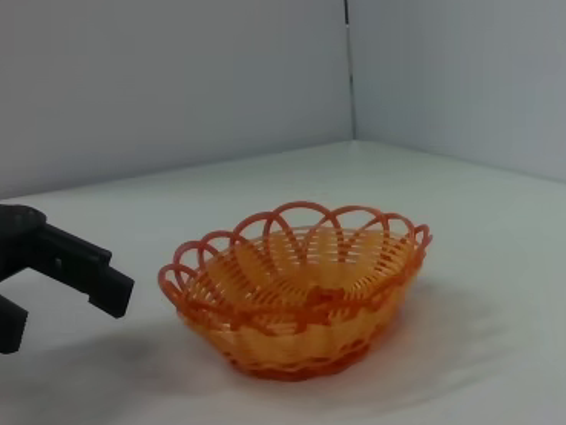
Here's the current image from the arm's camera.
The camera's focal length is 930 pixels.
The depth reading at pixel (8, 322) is 38 cm.
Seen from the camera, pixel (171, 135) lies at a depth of 95 cm.
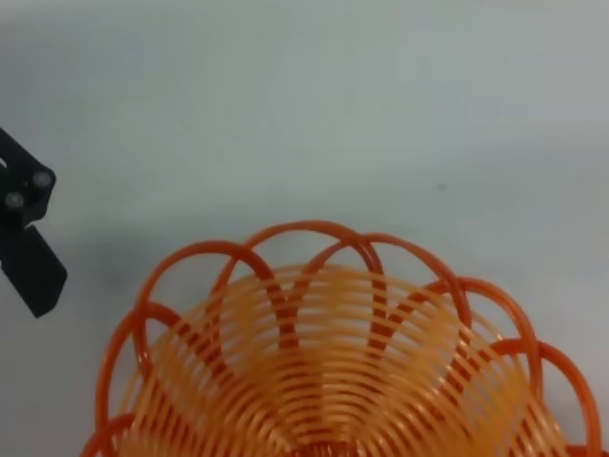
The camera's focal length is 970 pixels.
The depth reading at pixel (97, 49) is 41 cm.
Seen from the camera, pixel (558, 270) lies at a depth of 32 cm.
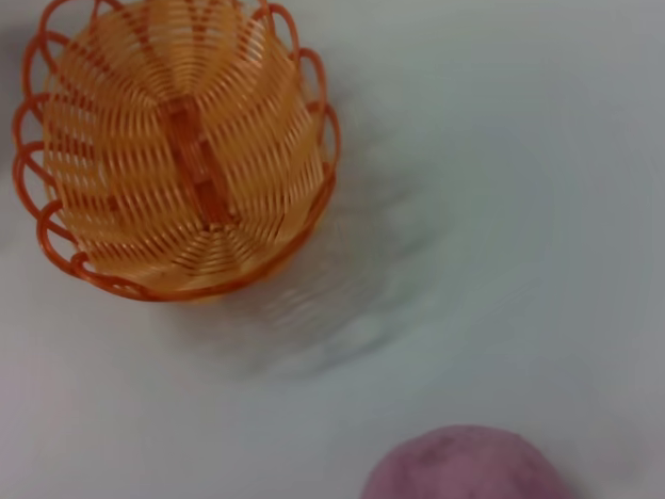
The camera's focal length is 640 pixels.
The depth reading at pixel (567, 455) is 22 cm.
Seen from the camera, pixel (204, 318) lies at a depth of 26 cm.
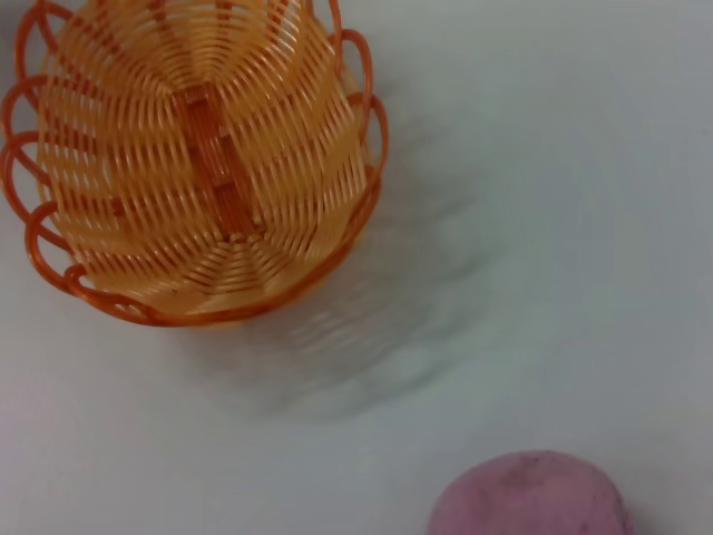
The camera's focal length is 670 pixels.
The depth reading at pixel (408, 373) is 23 cm.
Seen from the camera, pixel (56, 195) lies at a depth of 23 cm.
